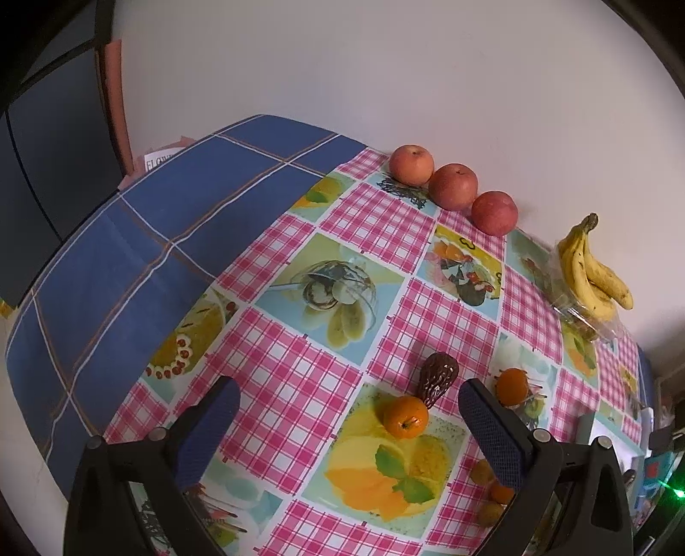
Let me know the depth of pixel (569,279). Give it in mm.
About 272 mm.
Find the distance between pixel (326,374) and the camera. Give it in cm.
About 21.7 cm.
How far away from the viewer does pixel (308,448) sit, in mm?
About 183 mm.
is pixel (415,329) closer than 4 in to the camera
No.
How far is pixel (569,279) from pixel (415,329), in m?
About 0.253 m.
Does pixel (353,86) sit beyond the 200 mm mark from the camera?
Yes.
